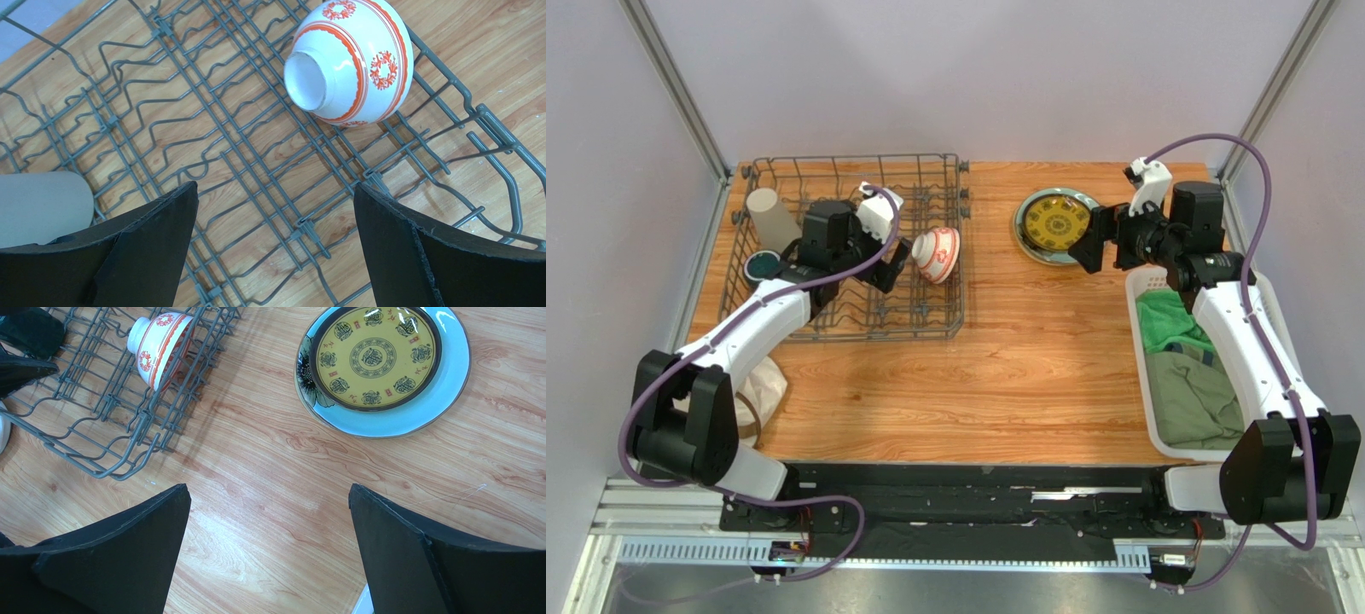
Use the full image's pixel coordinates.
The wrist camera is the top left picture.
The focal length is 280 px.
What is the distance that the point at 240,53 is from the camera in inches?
12.59

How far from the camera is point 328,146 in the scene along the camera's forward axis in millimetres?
287

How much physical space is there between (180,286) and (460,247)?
301mm

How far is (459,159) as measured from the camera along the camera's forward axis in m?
0.270

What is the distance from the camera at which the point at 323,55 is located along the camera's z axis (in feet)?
0.658

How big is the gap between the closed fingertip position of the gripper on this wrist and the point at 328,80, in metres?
0.095

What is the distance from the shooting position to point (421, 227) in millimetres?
88

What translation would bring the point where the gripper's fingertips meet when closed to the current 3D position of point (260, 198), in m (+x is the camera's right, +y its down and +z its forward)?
(-0.016, 0.026, 0.149)

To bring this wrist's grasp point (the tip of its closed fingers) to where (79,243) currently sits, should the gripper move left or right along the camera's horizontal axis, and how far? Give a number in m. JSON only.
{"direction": "left", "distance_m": 0.049}

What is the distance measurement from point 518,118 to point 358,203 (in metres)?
0.243

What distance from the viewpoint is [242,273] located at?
28.8cm

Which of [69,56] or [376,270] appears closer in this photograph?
[376,270]

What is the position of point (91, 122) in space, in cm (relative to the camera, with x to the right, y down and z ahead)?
(-23.2, -4.2, 34.3)

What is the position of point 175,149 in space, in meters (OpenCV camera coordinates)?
(-0.117, -0.008, 0.322)

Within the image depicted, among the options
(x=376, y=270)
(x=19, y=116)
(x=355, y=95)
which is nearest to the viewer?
(x=376, y=270)

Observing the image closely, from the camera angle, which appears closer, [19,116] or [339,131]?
[339,131]

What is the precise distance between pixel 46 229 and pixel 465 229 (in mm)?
413

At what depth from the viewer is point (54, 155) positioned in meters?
0.345

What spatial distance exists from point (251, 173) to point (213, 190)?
47 mm

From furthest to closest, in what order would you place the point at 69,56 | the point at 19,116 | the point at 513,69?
the point at 19,116 > the point at 69,56 > the point at 513,69

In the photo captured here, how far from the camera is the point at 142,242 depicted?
0.087 metres

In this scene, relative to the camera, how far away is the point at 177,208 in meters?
0.117

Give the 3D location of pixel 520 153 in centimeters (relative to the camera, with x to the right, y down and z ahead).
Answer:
(16.0, -0.2, 18.0)

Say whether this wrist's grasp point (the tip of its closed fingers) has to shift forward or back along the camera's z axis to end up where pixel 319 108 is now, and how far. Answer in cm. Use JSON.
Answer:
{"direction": "forward", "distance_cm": 6.6}

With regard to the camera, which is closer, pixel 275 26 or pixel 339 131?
pixel 339 131

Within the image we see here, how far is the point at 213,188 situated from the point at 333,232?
0.136 m

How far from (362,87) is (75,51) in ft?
1.230
